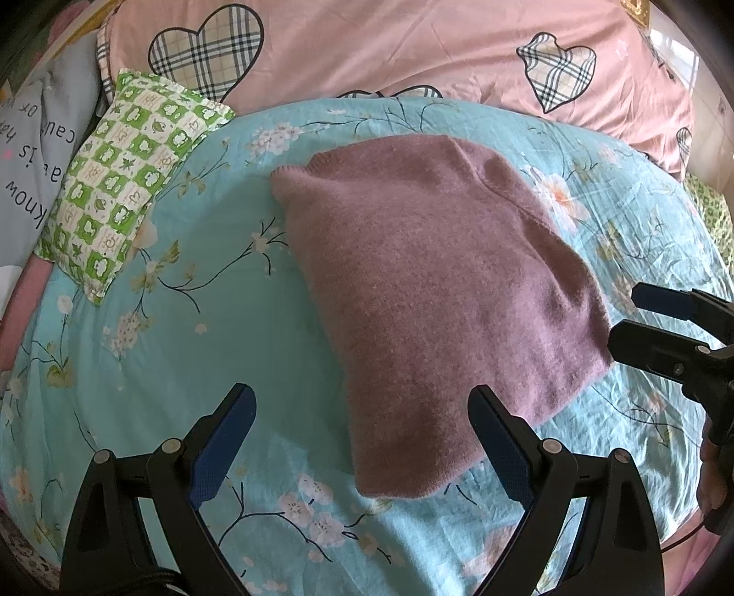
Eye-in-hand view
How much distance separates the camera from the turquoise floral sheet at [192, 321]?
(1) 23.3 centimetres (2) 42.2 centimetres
1
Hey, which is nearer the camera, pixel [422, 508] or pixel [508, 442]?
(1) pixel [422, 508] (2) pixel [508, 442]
2
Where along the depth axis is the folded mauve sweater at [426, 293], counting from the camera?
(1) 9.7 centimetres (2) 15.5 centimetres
2
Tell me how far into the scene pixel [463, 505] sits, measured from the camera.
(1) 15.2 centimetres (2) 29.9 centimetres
1
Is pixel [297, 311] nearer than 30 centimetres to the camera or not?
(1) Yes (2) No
1
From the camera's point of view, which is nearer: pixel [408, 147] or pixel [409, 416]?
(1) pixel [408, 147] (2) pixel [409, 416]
2
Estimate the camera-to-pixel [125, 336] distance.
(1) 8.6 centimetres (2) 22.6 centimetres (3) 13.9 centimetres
2
